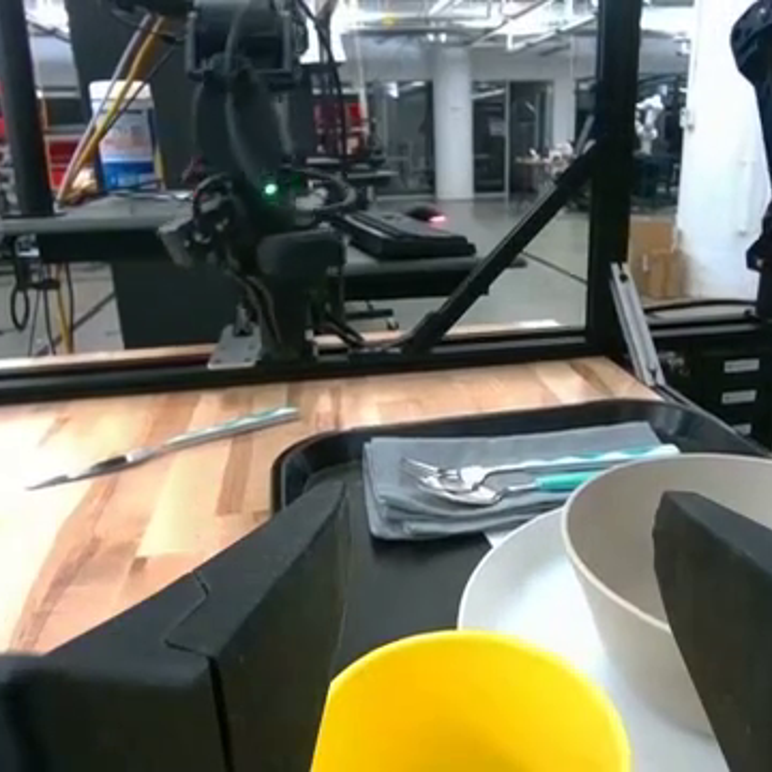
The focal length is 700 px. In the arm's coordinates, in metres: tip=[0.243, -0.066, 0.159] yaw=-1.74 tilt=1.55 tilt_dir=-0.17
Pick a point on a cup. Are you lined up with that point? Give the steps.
Cup: pixel (477, 698)
Spot straight below the gripper: below the picture
Offset right in the picture ≈ -0.001 m
Offset up in the picture ≈ 0.092 m
Picture right, in the arm's axes = (cos(yaw), sin(yaw)) = (cos(-1.74), sin(-1.74)) = (-0.168, -0.986)
Picture up, in the arm's axes = (-sin(yaw), cos(yaw)) = (0.986, -0.168)
Move = offset right × picture right + offset up × picture up = -0.001 × (-0.168, -0.986) + 0.092 × (0.986, -0.168) = (0.091, -0.014) m
Target = tip + move = (0.243, -0.066) + (0.091, -0.014) = (0.334, -0.080) m
Distance to move = √(0.091² + (-0.014)²) = 0.092 m
Lined up (within 0.02 m)? 0.092 ≥ 0.02, so no
